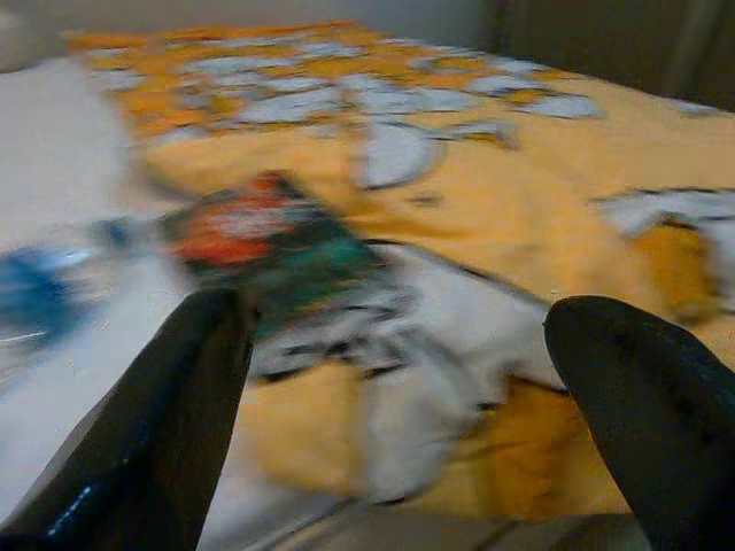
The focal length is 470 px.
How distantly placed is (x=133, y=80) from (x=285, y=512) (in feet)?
2.796

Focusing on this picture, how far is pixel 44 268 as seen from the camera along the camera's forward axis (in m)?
0.303

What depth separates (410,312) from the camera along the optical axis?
0.327m

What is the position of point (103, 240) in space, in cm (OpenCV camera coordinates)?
(-21.5, -2.6, 37.7)

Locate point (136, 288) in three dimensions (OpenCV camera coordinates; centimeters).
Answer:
(-17.5, 1.2, 34.8)

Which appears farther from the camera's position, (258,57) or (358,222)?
(258,57)

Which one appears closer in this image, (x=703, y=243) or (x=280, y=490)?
(x=280, y=490)

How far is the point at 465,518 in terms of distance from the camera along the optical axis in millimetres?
342

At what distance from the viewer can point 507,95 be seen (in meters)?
0.748

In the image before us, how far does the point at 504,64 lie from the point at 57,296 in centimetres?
87.2

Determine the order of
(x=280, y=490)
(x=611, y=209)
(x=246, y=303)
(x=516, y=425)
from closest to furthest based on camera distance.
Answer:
1. (x=246, y=303)
2. (x=280, y=490)
3. (x=516, y=425)
4. (x=611, y=209)

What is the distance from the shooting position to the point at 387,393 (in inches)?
11.78

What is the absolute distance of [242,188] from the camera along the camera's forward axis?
443mm

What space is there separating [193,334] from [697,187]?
591 mm

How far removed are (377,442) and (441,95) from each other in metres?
0.609

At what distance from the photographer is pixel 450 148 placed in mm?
450

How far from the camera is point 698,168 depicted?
0.538 meters

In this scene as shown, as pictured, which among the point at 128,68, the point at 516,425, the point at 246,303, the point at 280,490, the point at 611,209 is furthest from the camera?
the point at 128,68

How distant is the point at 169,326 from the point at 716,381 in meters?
0.083

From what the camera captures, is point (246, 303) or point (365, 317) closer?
point (246, 303)

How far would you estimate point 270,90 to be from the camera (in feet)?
2.562

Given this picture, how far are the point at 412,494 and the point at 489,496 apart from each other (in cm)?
7.9

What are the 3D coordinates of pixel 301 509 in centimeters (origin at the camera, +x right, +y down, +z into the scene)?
(-4.1, 14.5, 28.4)
